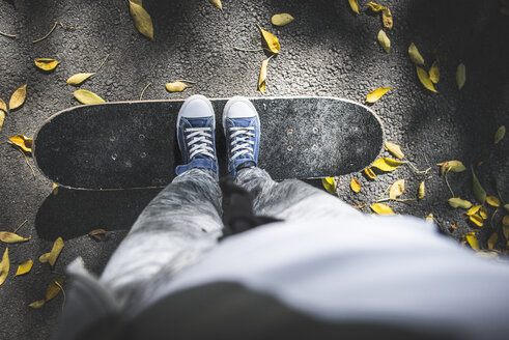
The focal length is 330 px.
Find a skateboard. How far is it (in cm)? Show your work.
Position in the image: (158, 152)
Opposite edges: (33, 149), (382, 134)
Size in pixels = √((382 − 33)² + (149 − 134)²) = 349 px
Actual size ≈ 78.4 cm
Depth = focal length × actual size ÷ size in pixels = 330 × 78.4 ÷ 349 = 74.1 cm
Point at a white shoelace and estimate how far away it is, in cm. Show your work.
Position in the image: (242, 142)
Opposite edges: (238, 156), (243, 128)
Size in pixels = √((243 − 238)² + (156 − 128)²) = 28 px
Actual size ≈ 6.4 cm
Depth = focal length × actual size ÷ size in pixels = 330 × 6.4 ÷ 28 = 75.4 cm
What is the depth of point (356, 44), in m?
0.774
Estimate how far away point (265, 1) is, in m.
0.750
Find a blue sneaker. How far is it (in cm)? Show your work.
Position in the image: (241, 134)
Opposite edges: (234, 177), (239, 96)
Size in pixels = √((239 − 234)² + (177 − 96)²) = 81 px
Actual size ≈ 18.3 cm
Depth = focal length × actual size ÷ size in pixels = 330 × 18.3 ÷ 81 = 74.6 cm
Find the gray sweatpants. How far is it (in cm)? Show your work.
Position in the image: (198, 228)
Opposite edges: (101, 278), (304, 182)
Size in pixels = √((304 − 101)² + (278 − 182)²) = 225 px
Actual size ≈ 34.1 cm
Depth = focal length × actual size ÷ size in pixels = 330 × 34.1 ÷ 225 = 50.0 cm
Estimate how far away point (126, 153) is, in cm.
72.9
